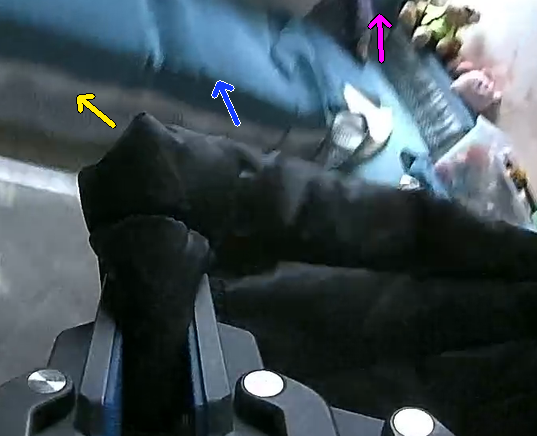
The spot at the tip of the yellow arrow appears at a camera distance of 1.10 metres.
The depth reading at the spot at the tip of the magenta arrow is 2.18 metres.
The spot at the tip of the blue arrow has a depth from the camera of 1.25 metres.
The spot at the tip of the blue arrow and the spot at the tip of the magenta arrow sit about 1.29 metres from each other.
